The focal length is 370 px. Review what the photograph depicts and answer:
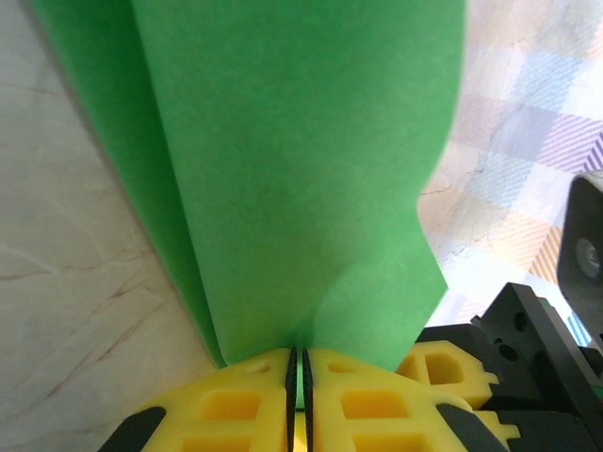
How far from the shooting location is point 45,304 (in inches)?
2.07

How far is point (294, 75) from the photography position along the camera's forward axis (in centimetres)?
6.8

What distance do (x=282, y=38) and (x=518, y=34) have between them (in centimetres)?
12.7

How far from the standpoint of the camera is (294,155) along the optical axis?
7.4cm

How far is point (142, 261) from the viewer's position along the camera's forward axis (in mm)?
61

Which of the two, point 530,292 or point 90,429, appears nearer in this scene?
point 90,429

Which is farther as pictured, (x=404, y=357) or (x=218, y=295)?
(x=404, y=357)

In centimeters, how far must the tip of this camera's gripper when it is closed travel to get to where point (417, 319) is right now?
4.6

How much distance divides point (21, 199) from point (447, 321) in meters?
0.276

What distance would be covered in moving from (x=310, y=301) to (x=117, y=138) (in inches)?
2.32

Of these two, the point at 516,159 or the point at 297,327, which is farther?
the point at 516,159

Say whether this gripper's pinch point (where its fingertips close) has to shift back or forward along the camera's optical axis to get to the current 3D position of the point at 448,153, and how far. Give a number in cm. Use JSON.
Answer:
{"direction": "forward", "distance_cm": 4.6}

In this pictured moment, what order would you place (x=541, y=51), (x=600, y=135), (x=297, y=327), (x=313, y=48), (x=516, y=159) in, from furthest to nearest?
(x=600, y=135)
(x=516, y=159)
(x=541, y=51)
(x=297, y=327)
(x=313, y=48)

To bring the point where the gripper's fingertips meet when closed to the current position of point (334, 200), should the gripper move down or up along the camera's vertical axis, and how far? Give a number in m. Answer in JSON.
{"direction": "up", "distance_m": 0.041}

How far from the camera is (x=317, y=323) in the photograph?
0.317ft

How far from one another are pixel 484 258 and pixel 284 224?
0.245 metres

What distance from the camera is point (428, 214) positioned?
0.491ft

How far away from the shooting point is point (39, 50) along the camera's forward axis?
1.60 inches

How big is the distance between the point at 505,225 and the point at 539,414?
212 mm

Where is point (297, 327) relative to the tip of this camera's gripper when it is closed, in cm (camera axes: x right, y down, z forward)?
(-0.1, -1.0, 0.1)

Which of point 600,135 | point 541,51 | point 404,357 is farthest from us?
point 600,135

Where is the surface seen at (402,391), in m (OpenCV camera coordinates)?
(0.020, 0.030, 0.068)

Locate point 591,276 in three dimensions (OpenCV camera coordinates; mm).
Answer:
(84, 14, 104)

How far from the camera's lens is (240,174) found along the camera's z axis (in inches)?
2.71

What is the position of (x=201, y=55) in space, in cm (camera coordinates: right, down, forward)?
(-1.5, -2.6, 5.6)

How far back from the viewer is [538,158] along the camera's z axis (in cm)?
27.2

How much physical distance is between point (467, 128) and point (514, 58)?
0.039m
